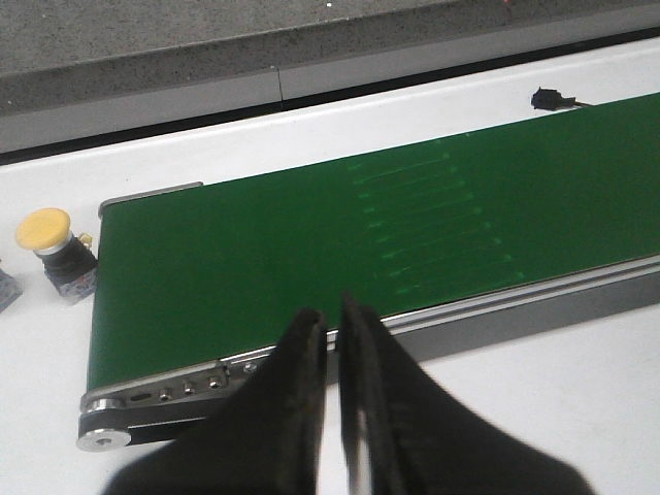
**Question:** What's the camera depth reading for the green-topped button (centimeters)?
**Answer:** I can't answer that: there isn't a green-topped button in the photo.

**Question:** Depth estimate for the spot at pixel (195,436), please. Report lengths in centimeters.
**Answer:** 6.6 centimetres

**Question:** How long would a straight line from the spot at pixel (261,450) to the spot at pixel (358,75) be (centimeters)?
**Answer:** 53.4 centimetres

